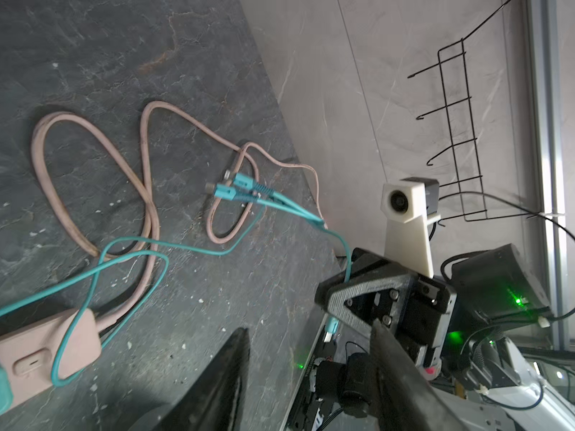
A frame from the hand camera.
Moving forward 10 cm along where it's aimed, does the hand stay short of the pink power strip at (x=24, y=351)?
No.
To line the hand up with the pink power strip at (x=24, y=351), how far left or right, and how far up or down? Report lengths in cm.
Left: 20.2 cm; down: 7.5 cm.
